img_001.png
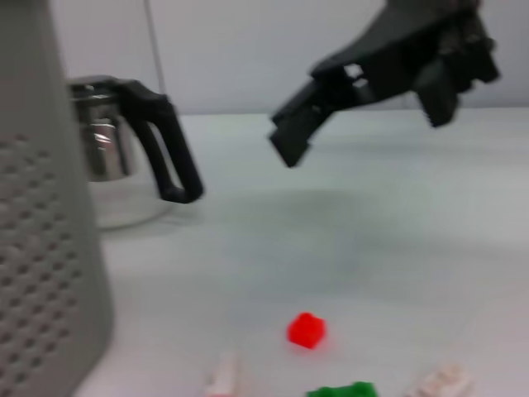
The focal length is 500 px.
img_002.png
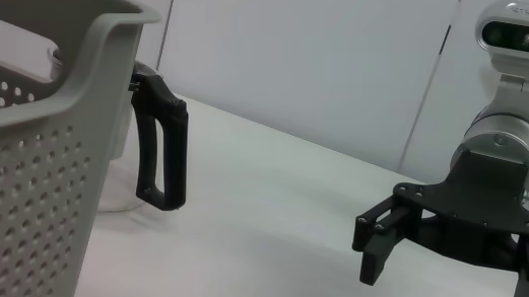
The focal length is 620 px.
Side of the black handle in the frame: left.
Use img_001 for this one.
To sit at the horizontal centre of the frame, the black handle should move right.
